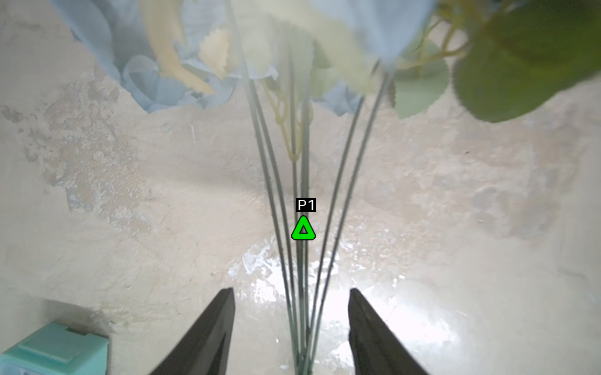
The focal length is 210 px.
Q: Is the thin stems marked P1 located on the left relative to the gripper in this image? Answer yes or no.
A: no
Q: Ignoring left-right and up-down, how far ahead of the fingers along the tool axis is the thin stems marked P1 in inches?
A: 2.1 inches
